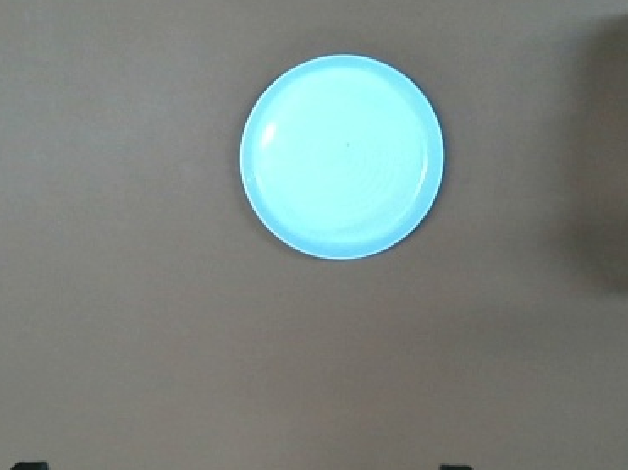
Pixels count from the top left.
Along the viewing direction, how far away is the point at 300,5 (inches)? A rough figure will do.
Estimated at 24 in.

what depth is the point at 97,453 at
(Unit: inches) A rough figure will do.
Depth: 26 in.

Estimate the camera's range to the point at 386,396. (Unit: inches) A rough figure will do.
The depth is 25 in.

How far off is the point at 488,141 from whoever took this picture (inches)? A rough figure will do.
The depth is 24 in.

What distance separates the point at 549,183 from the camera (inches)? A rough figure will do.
Somewhere near 24 in.

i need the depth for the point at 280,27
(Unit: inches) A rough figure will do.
About 24 in from the camera.

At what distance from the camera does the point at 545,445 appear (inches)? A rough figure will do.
Its depth is about 25 in.

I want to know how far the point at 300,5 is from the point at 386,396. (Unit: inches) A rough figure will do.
Straight line: 15 in.

